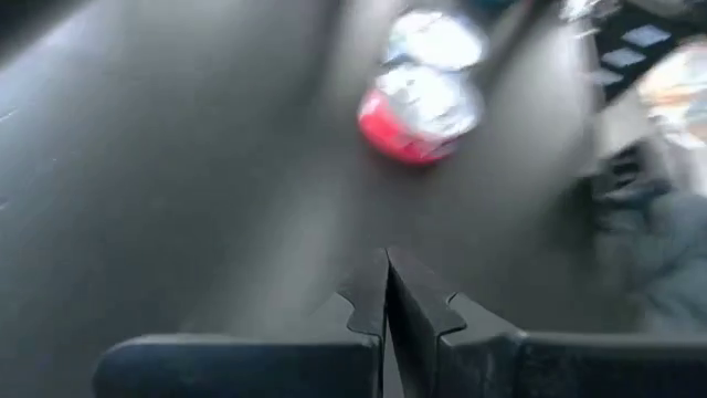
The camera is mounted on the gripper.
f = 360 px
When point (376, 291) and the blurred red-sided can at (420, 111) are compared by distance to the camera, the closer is point (376, 291).
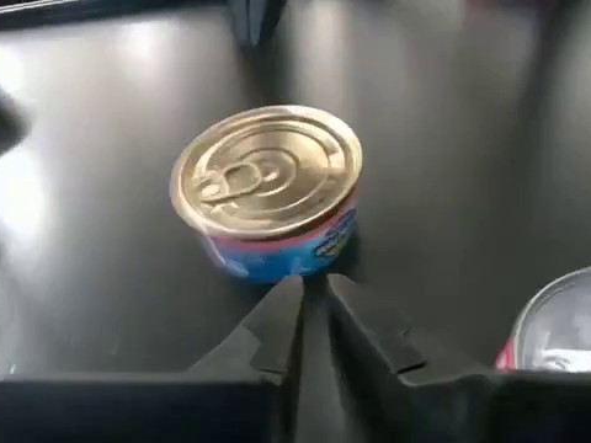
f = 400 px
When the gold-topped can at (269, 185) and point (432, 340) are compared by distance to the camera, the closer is point (432, 340).
